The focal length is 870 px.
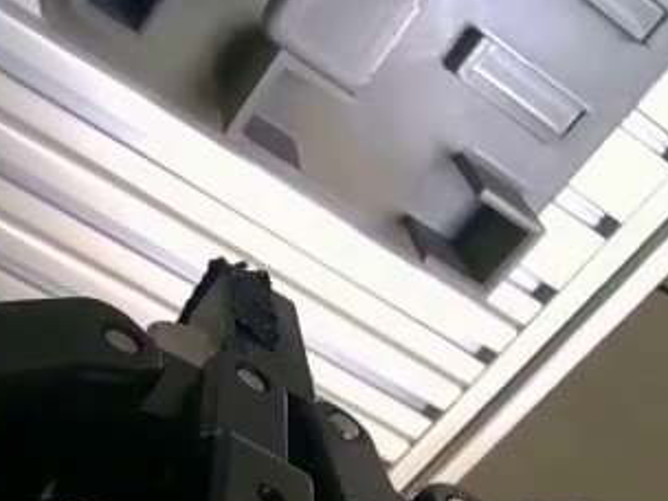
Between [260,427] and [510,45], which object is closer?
[260,427]

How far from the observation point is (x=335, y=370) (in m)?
0.420

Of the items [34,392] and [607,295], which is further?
[607,295]

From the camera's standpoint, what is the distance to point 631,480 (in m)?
1.552

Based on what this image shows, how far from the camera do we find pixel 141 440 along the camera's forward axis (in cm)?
10.5

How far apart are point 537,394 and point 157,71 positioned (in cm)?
24.1

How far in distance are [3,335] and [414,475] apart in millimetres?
385

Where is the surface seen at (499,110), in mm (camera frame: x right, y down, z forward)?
(64, -54, 363)

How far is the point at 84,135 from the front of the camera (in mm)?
352

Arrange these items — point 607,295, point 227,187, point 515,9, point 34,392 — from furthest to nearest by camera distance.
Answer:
point 607,295
point 227,187
point 515,9
point 34,392

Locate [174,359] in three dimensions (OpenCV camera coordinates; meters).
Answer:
(-0.022, 0.015, 0.120)

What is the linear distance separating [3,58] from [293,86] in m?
0.114

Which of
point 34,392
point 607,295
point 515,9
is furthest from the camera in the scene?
point 607,295

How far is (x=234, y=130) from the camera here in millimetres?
316

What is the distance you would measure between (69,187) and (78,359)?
0.280 metres

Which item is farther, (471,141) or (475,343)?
(475,343)

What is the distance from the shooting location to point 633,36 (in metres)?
0.352

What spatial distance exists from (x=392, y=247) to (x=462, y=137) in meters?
0.056

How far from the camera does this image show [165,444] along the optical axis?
0.348ft

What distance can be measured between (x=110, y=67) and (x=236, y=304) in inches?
8.75

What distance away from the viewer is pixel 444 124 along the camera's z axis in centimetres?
36.5

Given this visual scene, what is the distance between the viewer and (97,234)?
1.219 feet

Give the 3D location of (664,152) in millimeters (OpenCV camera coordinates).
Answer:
(137, -40, 393)
